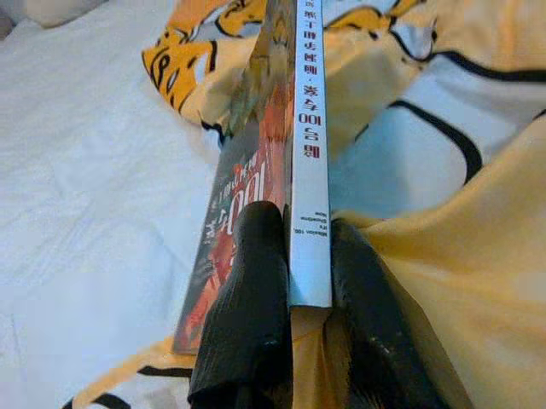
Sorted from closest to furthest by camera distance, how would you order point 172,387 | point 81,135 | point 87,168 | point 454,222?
point 454,222
point 172,387
point 87,168
point 81,135

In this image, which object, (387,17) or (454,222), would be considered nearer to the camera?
(454,222)

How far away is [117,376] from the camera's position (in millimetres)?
177

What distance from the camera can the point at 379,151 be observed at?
0.595 feet

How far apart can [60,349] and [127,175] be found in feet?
0.522

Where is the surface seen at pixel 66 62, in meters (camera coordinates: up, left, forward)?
(0.286, 0.412, 0.688)

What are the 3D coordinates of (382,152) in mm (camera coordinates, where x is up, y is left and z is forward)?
(27, -58, 180)

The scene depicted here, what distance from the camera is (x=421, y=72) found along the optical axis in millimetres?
210

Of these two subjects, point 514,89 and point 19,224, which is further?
point 19,224

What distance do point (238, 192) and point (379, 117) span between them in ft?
0.301

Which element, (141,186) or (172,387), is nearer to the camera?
(172,387)

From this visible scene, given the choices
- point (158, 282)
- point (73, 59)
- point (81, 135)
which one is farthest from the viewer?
point (73, 59)

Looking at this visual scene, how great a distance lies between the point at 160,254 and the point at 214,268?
0.249 feet

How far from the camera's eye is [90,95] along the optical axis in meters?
0.508

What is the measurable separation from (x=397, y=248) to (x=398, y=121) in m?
0.088

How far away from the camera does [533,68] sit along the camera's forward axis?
167 mm

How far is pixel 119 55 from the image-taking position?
595mm

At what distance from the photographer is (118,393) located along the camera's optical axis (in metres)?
0.167

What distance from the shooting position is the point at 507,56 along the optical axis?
0.177 metres

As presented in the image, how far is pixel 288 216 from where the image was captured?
8.2 centimetres

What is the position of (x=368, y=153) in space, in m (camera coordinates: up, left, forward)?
(0.027, -0.052, 0.183)

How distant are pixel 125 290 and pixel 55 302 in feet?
0.195

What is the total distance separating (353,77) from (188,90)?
173 millimetres
